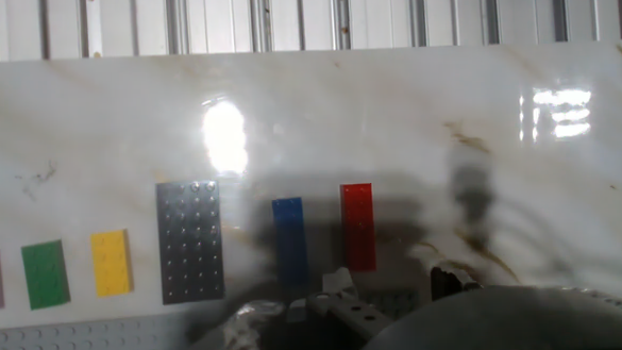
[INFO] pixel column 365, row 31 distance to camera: 10.9 in.
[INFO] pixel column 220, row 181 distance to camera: 10.3 in.
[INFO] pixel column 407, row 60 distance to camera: 11.0 in.
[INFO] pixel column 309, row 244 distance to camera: 10.6 in.
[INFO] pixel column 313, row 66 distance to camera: 10.7 in.
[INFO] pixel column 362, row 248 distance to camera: 10.7 in.
